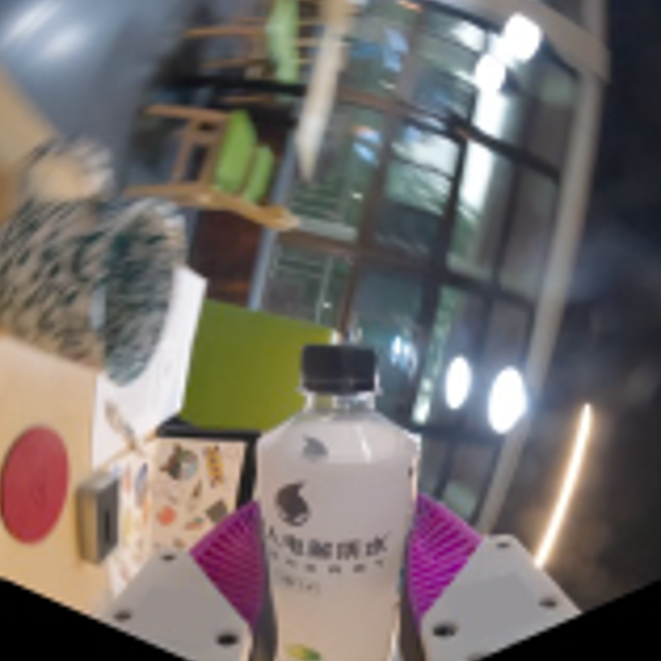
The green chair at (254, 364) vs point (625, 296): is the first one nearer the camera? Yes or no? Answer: yes
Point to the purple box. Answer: I can't see the purple box here.
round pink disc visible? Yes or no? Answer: yes
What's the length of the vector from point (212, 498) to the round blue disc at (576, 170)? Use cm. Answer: I don't see any round blue disc in this image.
